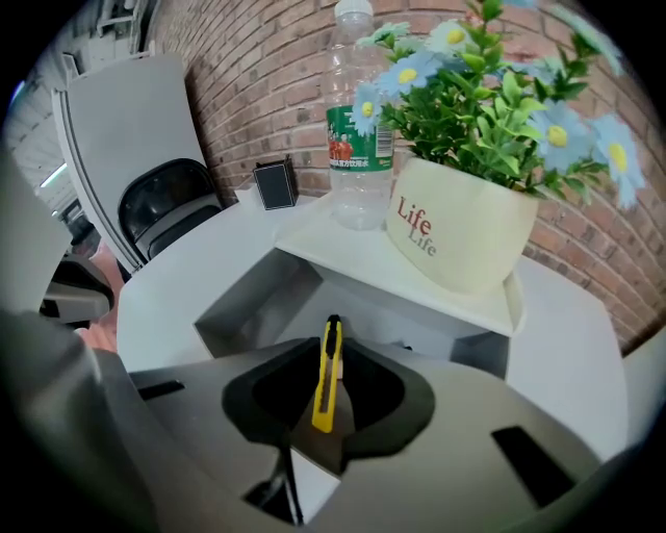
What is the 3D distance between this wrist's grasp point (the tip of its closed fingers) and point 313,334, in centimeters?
5.6

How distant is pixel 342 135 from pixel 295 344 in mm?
157

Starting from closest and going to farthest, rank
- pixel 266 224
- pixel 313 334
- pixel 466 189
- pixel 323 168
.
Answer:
1. pixel 466 189
2. pixel 313 334
3. pixel 266 224
4. pixel 323 168

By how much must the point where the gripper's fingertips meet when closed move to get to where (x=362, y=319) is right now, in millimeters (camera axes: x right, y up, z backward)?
(37, -7, -55)

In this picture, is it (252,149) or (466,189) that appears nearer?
(466,189)

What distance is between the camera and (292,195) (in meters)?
0.40

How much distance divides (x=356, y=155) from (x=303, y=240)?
3.80 inches

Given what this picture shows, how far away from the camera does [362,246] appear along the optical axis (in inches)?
5.93

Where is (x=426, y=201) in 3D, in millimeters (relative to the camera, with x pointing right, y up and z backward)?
(61, 41, -93)

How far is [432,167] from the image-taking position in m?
0.08

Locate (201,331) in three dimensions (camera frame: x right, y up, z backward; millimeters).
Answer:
(-121, -63, -111)

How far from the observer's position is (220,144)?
1.692 feet

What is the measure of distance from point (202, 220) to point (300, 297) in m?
0.73

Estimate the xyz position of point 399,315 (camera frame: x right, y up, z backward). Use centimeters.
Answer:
(6.9, -5.7, -15.6)

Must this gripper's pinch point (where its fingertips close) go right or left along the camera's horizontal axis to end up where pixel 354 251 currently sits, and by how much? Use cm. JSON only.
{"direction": "right", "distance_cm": 2.5}

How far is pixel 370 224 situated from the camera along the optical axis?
0.17m

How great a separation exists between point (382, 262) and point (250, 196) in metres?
0.46

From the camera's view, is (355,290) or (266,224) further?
(266,224)

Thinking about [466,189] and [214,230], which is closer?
[466,189]

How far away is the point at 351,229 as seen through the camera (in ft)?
0.56

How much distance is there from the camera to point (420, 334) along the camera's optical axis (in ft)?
0.46

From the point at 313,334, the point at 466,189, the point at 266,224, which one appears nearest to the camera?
the point at 466,189

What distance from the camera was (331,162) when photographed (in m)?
0.14

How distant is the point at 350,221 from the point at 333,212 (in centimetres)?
3.2

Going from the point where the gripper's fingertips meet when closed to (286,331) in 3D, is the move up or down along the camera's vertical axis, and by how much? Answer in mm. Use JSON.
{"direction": "down", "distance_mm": 22}

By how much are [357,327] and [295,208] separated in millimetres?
353

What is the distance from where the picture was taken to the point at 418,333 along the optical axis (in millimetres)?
141
